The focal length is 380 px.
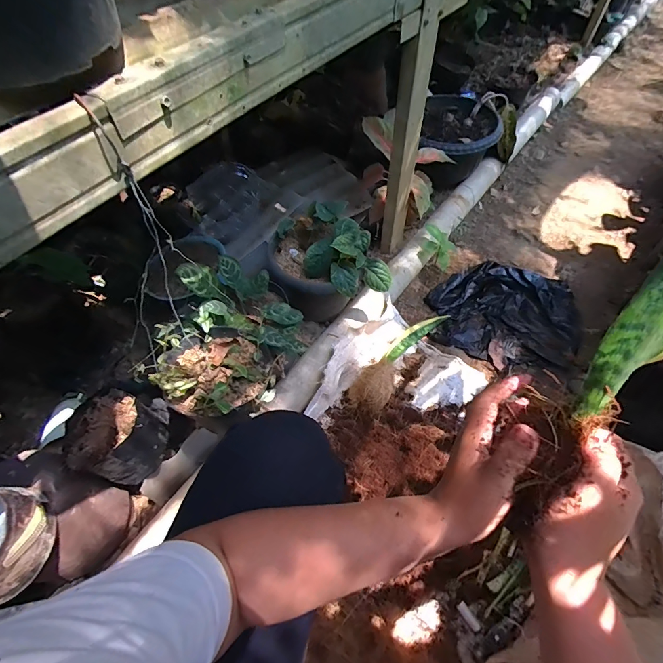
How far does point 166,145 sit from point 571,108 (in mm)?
2277

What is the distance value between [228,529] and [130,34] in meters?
0.49

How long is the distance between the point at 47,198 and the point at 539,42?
2694 mm

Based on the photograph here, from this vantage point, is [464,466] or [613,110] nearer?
[464,466]

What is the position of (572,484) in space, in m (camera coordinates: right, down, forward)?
(0.175, 0.111, 0.275)

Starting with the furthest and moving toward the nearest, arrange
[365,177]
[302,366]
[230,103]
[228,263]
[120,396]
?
[365,177] > [302,366] > [228,263] > [120,396] > [230,103]

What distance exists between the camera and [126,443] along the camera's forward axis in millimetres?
626

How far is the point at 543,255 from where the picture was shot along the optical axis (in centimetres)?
124.5

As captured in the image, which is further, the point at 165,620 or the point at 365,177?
the point at 365,177

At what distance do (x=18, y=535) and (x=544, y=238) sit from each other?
1519 mm

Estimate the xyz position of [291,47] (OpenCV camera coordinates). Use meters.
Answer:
(-0.050, -0.354, 0.472)

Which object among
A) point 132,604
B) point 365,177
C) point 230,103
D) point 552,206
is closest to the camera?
point 132,604

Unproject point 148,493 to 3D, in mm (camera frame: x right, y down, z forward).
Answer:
(-352, 312, 730)

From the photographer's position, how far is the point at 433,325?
1052mm

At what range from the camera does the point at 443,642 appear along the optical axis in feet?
2.27

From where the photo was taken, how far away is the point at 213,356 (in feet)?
2.15

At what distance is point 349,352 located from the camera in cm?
94.5

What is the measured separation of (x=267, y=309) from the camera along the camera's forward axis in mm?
738

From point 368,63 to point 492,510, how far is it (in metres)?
1.62

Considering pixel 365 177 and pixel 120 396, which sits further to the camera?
pixel 365 177

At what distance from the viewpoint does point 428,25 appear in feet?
2.27

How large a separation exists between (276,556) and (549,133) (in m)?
2.04

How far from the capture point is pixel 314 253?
0.83m
